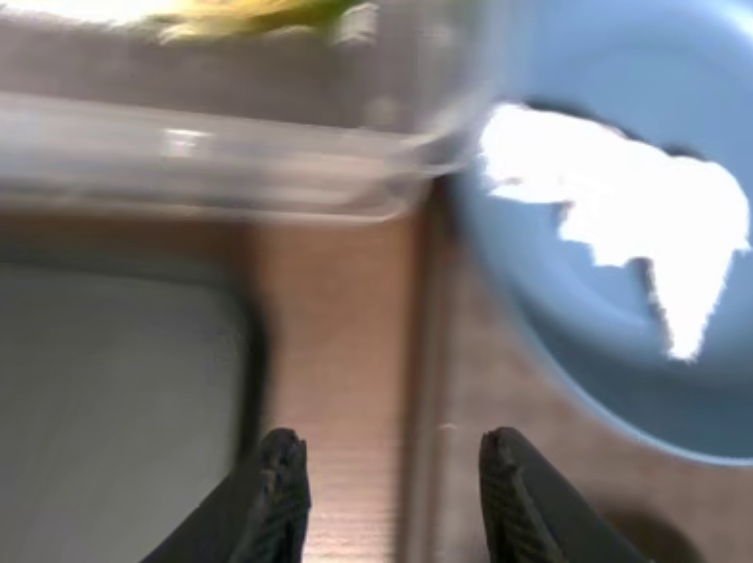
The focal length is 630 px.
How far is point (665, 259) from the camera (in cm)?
23.4
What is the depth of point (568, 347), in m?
0.220
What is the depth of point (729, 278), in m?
0.251
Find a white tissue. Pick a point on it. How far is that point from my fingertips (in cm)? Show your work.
Where the fingertips would meet: pixel (381, 461), depth: about 9.5 cm
White tissue: pixel (658, 207), depth: about 22.6 cm
Forward = object depth - fingertip depth = 22.6 - 9.5 = 13.1 cm
Right of the fingertips: about 9.9 cm
Down from the fingertips: about -4.6 cm
Straight-line distance = sqrt(forward^2 + right^2 + down^2) = sqrt(13.1^2 + 9.9^2 + (-4.6)^2) = 17.1 cm
